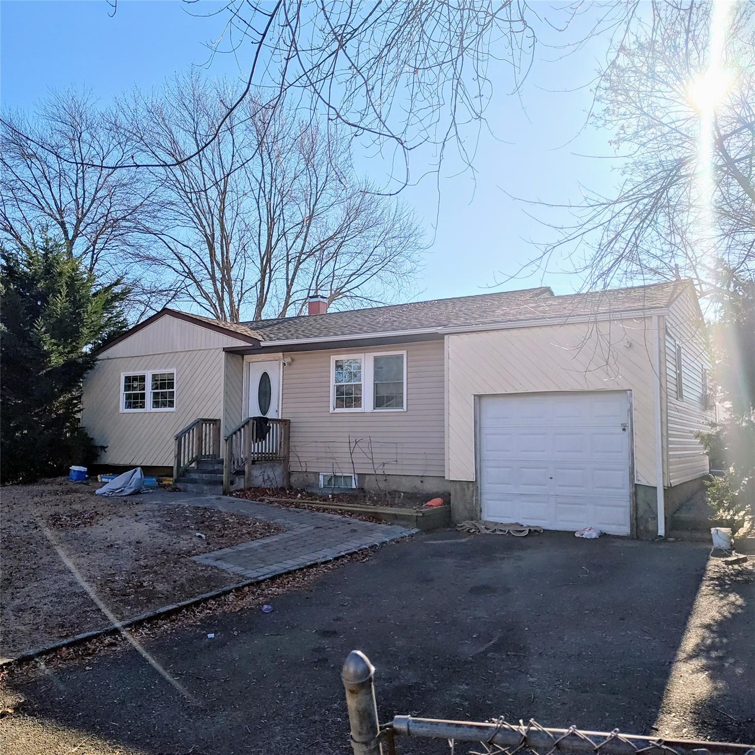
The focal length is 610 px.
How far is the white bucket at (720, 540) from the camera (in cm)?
840.6
